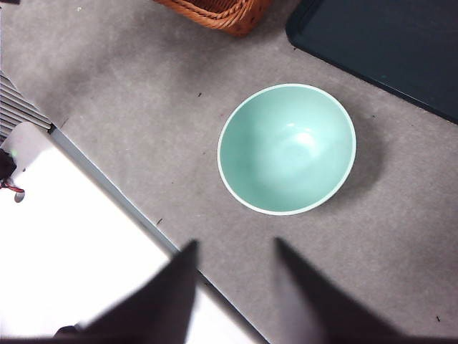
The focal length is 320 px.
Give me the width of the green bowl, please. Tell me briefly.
Edge to edge, the green bowl spans 4.8 inches.
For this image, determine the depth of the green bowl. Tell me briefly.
The estimated depth of the green bowl from the camera is 13.2 inches.
